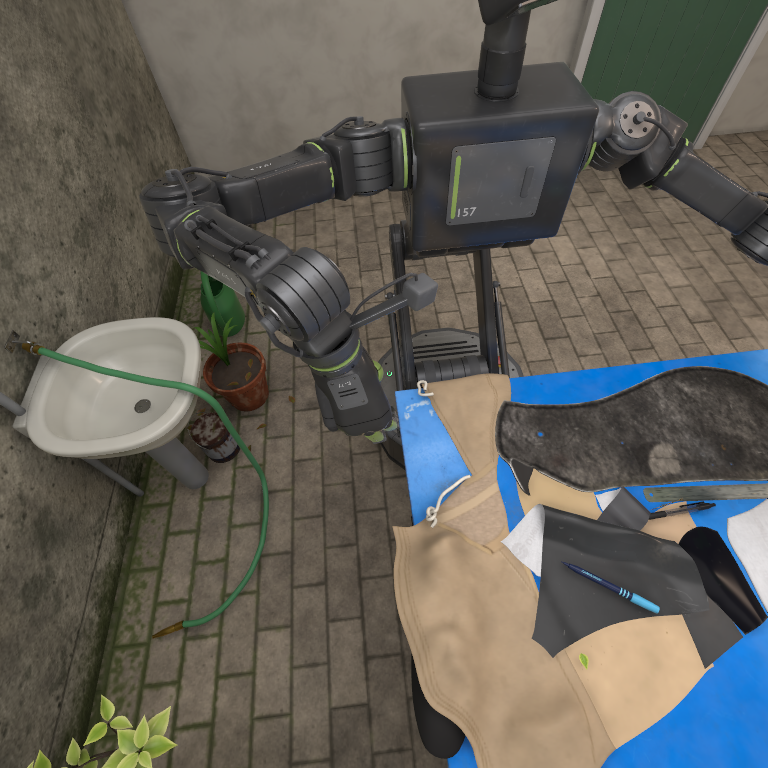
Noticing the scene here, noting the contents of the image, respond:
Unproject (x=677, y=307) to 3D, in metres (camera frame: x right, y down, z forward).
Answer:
(1.269, -0.331, 1.912)

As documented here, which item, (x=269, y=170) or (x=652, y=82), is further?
(x=652, y=82)

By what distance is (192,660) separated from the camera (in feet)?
4.154

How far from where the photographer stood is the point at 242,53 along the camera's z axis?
6.719 ft

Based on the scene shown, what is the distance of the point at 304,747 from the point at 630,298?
2017 millimetres

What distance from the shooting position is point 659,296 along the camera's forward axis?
6.402 ft

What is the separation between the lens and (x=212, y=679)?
4.064 ft

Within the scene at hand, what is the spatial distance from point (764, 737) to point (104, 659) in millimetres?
1516

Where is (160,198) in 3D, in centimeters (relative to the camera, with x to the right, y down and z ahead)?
(-26.3, -21.9, 52.1)

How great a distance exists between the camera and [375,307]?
0.418 metres

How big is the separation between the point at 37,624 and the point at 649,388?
1.479m

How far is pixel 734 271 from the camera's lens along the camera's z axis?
201.5 centimetres

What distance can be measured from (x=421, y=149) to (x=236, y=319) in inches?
55.05

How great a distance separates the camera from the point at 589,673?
2.020 ft

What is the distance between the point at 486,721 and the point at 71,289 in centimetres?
149.4

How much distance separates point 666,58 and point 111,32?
8.190ft

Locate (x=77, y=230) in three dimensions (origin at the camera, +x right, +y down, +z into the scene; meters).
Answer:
(-0.960, -0.481, 1.385)

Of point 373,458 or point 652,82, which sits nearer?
point 373,458

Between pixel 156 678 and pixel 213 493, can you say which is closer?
pixel 156 678

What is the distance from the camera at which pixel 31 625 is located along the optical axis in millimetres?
1045

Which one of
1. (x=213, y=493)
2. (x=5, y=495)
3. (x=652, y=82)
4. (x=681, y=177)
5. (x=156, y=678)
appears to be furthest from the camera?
(x=652, y=82)

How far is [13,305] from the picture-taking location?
109.9 centimetres

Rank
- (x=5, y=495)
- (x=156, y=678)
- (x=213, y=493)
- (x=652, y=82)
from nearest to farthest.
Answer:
(x=5, y=495), (x=156, y=678), (x=213, y=493), (x=652, y=82)
